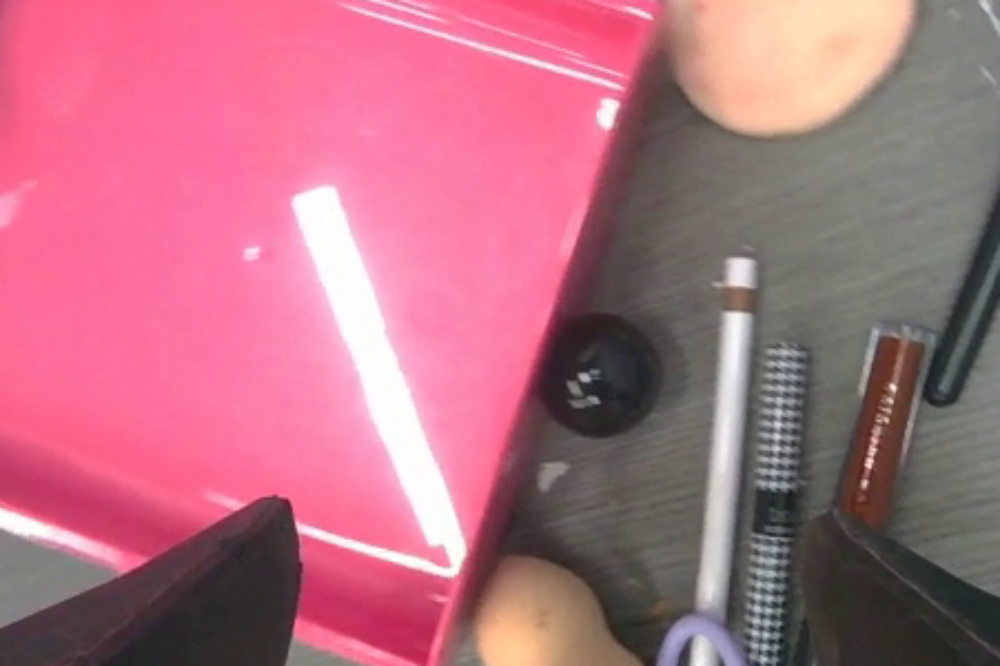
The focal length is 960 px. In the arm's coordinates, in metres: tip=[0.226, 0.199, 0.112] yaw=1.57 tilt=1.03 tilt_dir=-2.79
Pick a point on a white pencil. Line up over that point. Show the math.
White pencil: pixel (739, 271)
Going straight down, the gripper lands at: (752, 515)
Gap right in the image ≈ -0.001 m
Gap up in the image ≈ 0.059 m
Image right, in the arm's axes = (cos(yaw), sin(yaw)) = (cos(1.57), sin(1.57)) = (0.001, 1.000)
Image up, in the arm's axes = (-sin(yaw), cos(yaw)) = (-1.000, 0.001)
Move = gap right × image right + gap up × image up = -0.001 × (0.001, 1.000) + 0.059 × (-1.000, 0.001) = (-0.059, -0.001) m
Target = tip + move = (0.226, 0.199) + (-0.059, -0.001) = (0.167, 0.198) m
Distance to move = √((-0.059)² + (-0.001)²) = 0.059 m
Lined up before moving (within 0.02 m)? 0.059 ≥ 0.02, so no
